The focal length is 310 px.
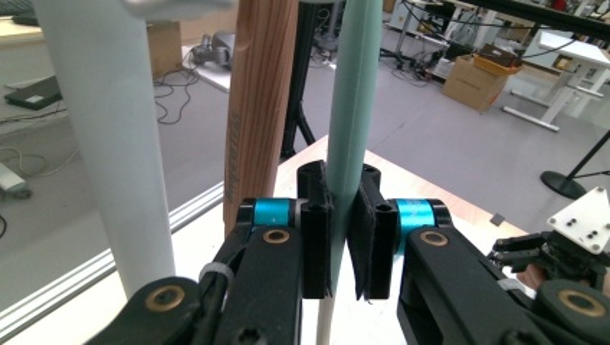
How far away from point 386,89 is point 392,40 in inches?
53.86

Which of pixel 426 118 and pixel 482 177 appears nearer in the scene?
pixel 482 177

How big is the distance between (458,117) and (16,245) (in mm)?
2983

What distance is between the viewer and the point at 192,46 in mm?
2685

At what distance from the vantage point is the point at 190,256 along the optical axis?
0.47 meters

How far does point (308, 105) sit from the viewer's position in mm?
2403

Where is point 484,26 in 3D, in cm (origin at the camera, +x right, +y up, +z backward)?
(179.7, 146.0, -310.9)

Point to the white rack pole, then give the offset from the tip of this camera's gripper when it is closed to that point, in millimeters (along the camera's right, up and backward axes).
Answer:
[108, 130], offset (-55, 17, 42)

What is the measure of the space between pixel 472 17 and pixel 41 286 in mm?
4024

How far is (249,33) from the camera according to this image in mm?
87

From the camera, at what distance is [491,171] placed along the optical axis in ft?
6.94

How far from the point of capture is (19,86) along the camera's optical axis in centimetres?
179.7

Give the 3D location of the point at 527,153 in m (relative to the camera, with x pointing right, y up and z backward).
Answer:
(1.751, 0.148, -2.441)

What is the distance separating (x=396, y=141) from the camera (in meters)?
2.19

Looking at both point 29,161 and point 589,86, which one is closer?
point 29,161

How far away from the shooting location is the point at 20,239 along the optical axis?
1119mm

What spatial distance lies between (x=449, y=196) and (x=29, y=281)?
1.31m

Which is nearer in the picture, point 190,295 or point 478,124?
point 190,295
